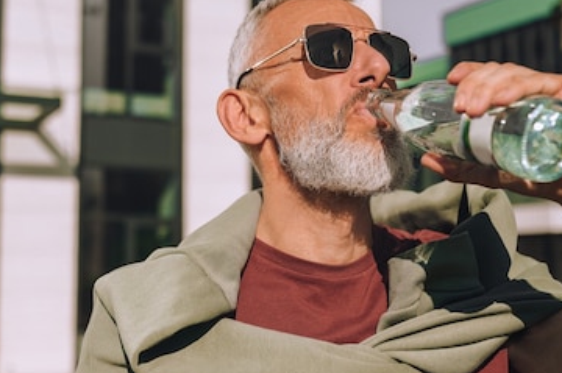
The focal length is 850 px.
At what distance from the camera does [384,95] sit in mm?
1823

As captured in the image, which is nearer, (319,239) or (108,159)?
(319,239)

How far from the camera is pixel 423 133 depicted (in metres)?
1.61

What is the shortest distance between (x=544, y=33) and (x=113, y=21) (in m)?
20.0

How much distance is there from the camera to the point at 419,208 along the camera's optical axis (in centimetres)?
201

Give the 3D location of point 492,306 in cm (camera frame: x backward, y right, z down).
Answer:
(-161, 39, 22)

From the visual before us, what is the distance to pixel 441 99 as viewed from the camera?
1470mm

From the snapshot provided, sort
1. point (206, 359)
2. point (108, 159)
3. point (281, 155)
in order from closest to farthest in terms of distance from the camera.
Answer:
1. point (206, 359)
2. point (281, 155)
3. point (108, 159)

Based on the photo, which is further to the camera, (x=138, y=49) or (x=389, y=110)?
(x=138, y=49)

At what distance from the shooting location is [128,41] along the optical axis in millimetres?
15047

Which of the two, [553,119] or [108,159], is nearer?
[553,119]

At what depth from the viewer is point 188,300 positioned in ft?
5.25

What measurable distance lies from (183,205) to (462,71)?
14.1 metres

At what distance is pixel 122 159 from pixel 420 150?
13.4 meters

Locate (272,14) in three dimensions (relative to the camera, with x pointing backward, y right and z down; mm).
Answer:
(-2033, -21, -413)

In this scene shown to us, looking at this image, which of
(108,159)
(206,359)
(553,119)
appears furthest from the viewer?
(108,159)

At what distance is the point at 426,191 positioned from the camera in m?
2.01

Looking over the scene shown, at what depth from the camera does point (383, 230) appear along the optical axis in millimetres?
2015

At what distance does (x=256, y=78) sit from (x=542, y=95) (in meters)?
0.89

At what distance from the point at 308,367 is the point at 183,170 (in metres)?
13.8

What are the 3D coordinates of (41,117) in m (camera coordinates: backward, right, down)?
(-13.75, -3.96, -1.14)

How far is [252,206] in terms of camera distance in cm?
199

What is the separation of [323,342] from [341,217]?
371 millimetres
